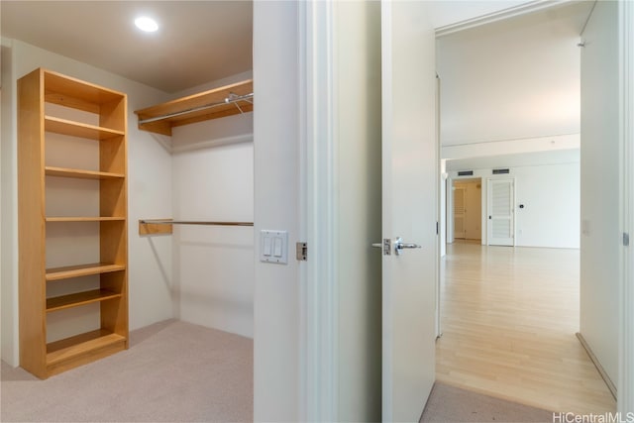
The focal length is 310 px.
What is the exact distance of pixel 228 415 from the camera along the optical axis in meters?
1.77

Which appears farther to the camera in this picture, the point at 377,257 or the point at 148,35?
the point at 148,35

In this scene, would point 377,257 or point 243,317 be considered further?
point 243,317

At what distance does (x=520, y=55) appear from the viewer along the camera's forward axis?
2988 mm

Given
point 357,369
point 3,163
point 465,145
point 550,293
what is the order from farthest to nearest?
1. point 465,145
2. point 550,293
3. point 3,163
4. point 357,369

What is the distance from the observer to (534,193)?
8.45m

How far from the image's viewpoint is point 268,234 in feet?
3.71

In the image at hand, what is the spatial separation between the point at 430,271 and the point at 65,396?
2.36 m

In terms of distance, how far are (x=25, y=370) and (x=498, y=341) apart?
3.69m

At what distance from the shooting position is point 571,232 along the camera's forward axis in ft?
26.3

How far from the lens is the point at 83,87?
2.43 m

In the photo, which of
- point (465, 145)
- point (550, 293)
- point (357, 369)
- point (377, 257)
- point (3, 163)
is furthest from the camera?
point (465, 145)

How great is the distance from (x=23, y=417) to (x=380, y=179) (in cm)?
235

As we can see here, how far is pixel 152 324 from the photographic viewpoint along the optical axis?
3195 mm

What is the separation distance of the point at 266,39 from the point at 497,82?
11.5 feet

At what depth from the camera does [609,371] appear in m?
1.96

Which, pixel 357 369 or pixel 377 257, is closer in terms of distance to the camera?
pixel 357 369

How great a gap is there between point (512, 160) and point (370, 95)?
8.28m

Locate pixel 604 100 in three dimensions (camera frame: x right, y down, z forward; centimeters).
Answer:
(189, -73, 205)

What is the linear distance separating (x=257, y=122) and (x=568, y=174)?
951cm

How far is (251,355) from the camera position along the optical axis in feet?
8.37

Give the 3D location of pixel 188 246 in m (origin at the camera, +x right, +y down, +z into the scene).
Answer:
(-1.36, 0.37, 3.30)

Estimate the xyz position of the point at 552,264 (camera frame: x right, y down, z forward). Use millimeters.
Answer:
(4426, 1006, 5879)
